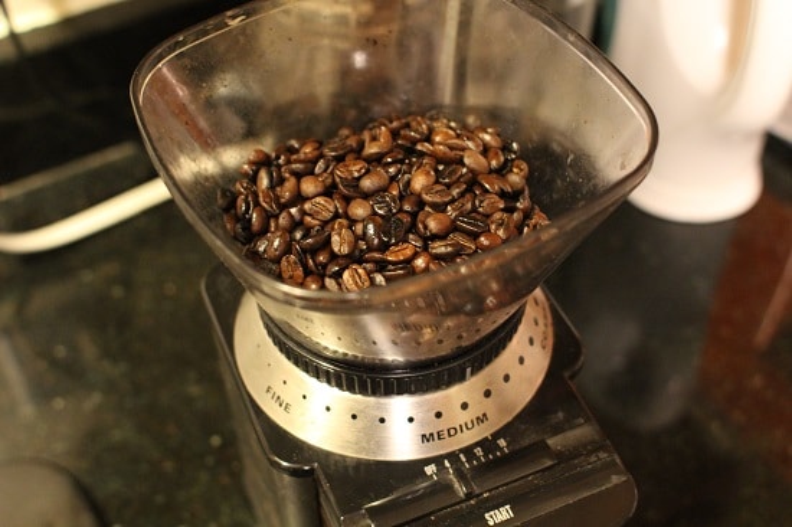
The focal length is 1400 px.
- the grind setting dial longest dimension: 10.0 cm
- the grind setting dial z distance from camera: 47.7 cm
